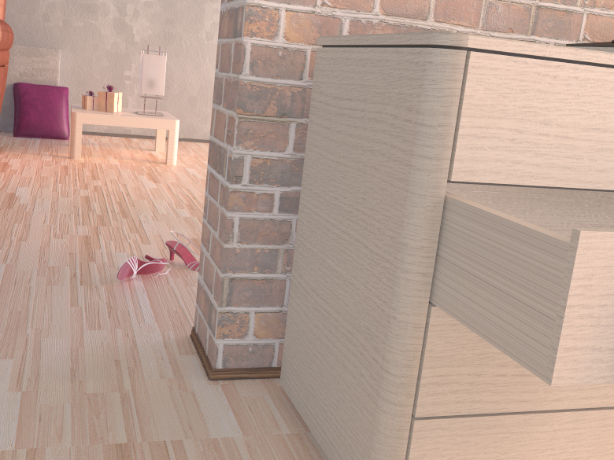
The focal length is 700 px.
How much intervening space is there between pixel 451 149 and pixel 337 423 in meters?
0.43

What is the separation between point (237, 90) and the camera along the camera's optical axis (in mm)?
1145

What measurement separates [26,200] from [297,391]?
1.69 m

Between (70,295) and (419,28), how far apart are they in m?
0.96

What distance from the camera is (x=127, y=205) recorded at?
2.57 meters

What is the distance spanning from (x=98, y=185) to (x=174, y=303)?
56.6 inches

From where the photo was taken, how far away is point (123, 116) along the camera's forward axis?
352 cm

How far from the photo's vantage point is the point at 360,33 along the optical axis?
1.18m

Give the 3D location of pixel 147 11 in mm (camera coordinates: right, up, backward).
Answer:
(-1044, 1434, -4486)

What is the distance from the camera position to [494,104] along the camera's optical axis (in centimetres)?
78

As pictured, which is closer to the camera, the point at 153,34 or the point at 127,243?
the point at 127,243

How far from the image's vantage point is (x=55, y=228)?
2138 mm

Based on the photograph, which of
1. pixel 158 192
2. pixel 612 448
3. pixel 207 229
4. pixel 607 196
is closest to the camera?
pixel 612 448

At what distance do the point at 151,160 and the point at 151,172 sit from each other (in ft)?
1.39

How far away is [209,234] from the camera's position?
1.31m

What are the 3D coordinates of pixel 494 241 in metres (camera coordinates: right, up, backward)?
(0.19, -0.01, -0.71)

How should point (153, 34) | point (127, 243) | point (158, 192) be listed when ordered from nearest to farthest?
point (127, 243), point (158, 192), point (153, 34)

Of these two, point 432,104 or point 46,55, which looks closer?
point 432,104

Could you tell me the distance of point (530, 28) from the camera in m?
1.29

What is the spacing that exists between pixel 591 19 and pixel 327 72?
0.59 meters

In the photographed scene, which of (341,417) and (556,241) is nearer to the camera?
(556,241)

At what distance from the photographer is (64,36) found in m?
4.36

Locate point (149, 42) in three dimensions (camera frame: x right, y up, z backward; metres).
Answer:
(-1.04, 1.25, -4.54)
